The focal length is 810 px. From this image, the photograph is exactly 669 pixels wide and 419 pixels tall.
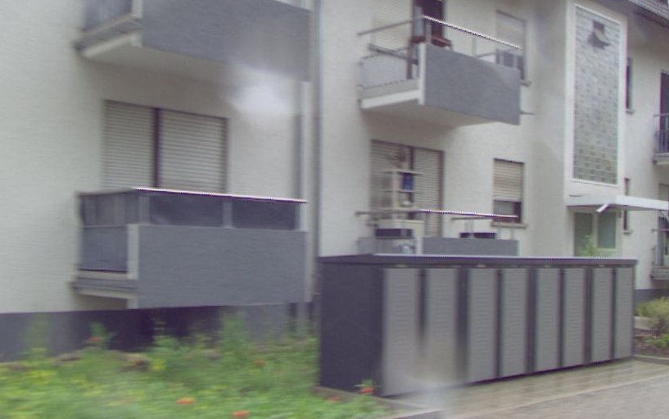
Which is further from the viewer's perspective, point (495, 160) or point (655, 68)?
point (655, 68)

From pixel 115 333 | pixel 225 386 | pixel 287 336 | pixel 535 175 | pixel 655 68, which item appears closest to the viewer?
pixel 225 386

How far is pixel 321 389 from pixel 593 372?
3.96 m

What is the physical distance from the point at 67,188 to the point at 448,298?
4.69 meters

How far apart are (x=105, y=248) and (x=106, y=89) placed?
207cm

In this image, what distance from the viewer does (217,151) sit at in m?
11.5

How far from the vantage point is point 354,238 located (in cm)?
1341

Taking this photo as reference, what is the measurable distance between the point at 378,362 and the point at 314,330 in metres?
1.05

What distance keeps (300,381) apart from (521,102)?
10.8m

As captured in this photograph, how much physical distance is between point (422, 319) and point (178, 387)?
2.53m

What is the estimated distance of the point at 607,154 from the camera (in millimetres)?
18469

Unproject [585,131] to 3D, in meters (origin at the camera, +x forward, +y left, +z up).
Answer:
(17.76, -5.10, 1.51)

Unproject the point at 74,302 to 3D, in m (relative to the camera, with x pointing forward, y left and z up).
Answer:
(9.68, 3.20, -1.09)

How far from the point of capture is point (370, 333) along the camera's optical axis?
785cm

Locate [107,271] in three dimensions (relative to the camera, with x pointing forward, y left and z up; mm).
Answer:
(9526, 2737, -718)

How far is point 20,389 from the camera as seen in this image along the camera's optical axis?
6.28 meters

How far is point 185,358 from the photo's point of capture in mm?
8037

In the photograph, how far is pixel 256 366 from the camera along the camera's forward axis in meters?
8.31

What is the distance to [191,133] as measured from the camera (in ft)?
36.6

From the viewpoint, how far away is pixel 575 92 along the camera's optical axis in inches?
684

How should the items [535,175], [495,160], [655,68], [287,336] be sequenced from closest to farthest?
[287,336] < [495,160] < [535,175] < [655,68]

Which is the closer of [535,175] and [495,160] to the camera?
[495,160]

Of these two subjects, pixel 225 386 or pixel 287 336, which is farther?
pixel 287 336
